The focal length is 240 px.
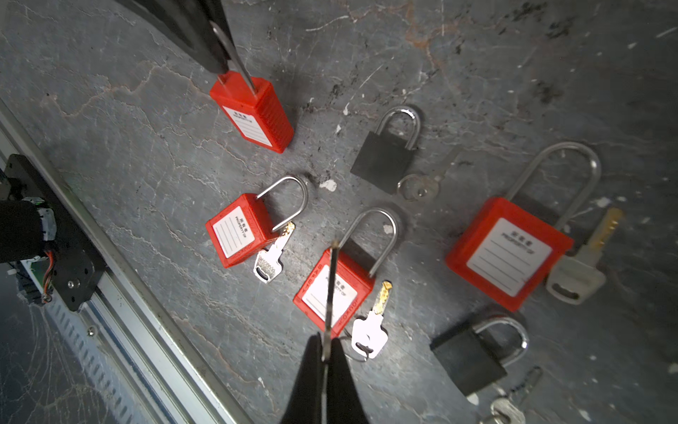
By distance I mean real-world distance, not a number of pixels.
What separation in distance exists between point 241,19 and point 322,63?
0.083 m

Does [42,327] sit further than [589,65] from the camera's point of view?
Yes

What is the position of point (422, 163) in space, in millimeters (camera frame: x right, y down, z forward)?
(64, -30, 156)

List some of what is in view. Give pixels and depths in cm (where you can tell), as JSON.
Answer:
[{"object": "key", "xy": [331, 286]}, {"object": "larger red padlock", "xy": [507, 253], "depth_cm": 12.6}]

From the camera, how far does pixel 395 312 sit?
0.540 ft

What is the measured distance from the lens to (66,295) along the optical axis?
26.8 cm

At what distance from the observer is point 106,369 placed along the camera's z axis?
260 mm

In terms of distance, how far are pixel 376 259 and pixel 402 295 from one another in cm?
2.8

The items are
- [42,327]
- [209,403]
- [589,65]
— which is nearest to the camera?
[589,65]

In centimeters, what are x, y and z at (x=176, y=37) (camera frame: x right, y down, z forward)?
(-7.1, -7.9, 11.4)

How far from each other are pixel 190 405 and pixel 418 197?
0.272m

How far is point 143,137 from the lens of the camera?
0.771ft

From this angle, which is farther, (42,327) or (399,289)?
(42,327)

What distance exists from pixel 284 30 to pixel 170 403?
1.102ft

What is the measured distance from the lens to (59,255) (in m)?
0.269

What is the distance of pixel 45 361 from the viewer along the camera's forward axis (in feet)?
0.982

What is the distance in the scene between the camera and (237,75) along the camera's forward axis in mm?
147

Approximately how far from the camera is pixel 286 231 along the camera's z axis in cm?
18.8
